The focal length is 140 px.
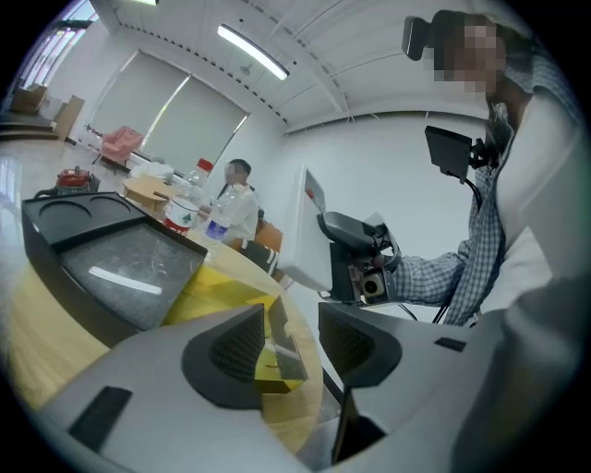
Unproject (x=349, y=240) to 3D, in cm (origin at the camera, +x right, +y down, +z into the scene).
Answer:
(6.4, 0.5, 15.4)

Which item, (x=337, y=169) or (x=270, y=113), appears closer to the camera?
(x=337, y=169)

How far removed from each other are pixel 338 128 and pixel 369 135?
0.717 meters

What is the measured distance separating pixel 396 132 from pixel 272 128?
297.8 centimetres

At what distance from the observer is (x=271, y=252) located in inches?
53.22

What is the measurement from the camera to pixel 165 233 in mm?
216

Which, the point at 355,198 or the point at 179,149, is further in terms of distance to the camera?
the point at 179,149

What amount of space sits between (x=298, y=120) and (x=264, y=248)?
3.174m

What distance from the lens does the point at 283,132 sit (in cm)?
321.2

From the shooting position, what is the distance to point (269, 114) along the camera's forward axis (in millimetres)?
2814

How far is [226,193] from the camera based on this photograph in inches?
13.35

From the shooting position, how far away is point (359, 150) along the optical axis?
1481 millimetres

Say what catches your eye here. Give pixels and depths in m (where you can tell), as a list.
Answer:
- yellow container (222, 297): 0.272 m
- white box (309, 235)

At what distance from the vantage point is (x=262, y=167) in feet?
11.049

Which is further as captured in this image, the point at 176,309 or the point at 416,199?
the point at 416,199

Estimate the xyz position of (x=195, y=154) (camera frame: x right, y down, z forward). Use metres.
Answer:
(-2.240, -1.857, 2.538)

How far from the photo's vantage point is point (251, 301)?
299 mm

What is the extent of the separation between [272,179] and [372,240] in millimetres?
2974
